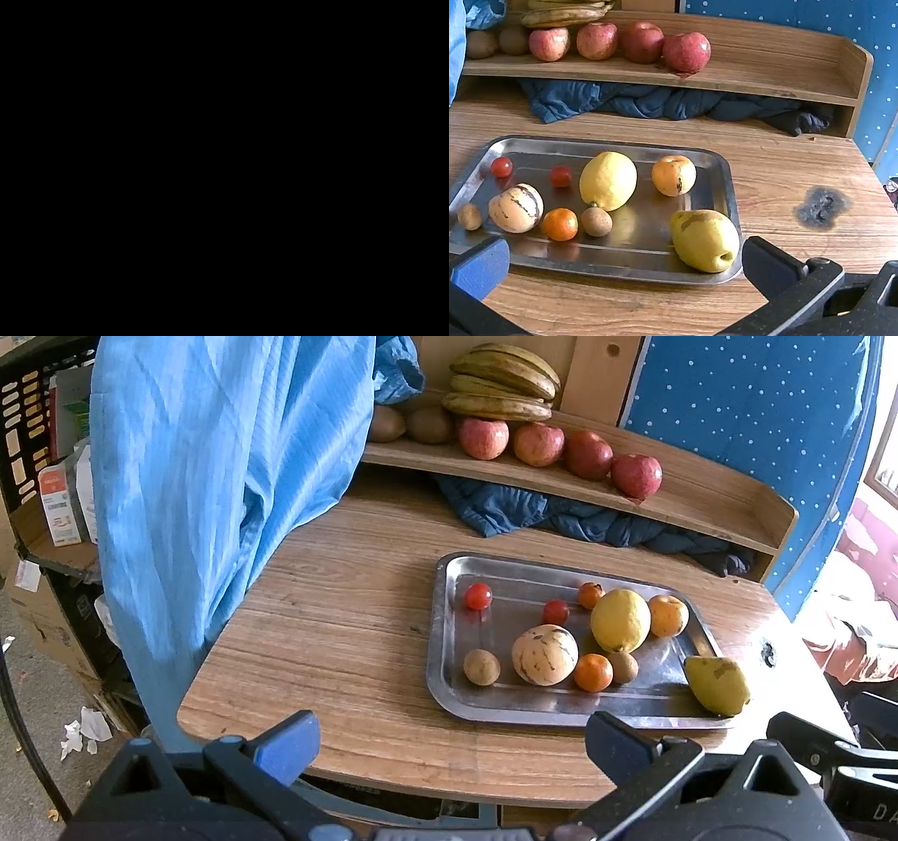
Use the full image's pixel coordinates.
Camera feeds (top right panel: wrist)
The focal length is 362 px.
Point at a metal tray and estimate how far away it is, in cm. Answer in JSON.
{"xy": [476, 172], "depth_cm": 41.5}
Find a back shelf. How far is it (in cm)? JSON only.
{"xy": [766, 62], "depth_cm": 56.1}
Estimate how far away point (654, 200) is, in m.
0.396
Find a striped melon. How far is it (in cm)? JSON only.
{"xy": [515, 207], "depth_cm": 32.8}
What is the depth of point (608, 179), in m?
0.353
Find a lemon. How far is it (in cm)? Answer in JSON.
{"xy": [607, 180], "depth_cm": 35.3}
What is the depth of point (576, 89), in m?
0.539
